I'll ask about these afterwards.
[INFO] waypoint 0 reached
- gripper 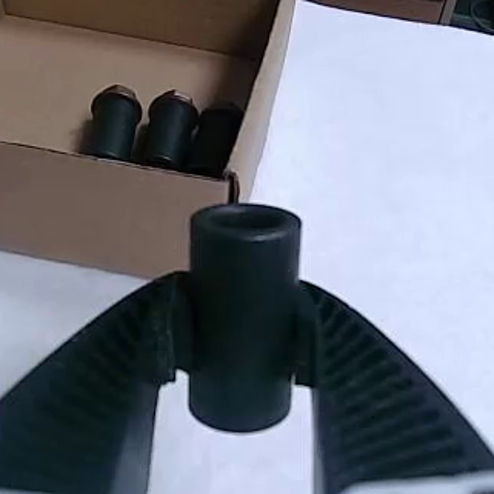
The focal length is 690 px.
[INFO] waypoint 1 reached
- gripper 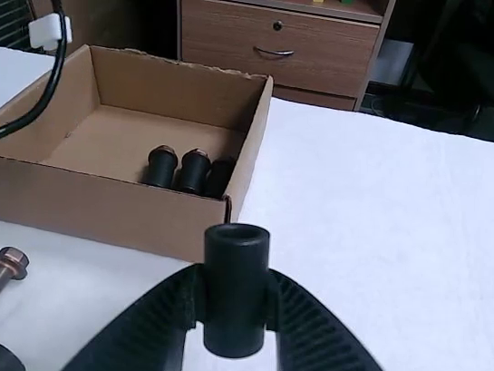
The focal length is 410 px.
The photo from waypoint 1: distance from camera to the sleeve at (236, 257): 119 millimetres.
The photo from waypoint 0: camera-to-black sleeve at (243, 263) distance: 119 millimetres.
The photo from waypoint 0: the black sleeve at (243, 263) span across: 20 millimetres.
